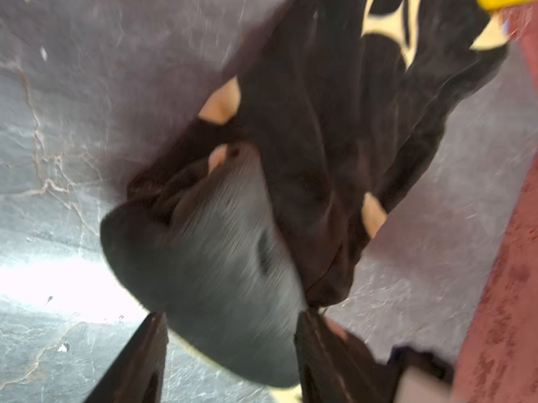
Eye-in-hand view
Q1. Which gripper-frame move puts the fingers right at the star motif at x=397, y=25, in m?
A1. Approximately 0.174m to the right, 0.074m up and 0.266m forward.

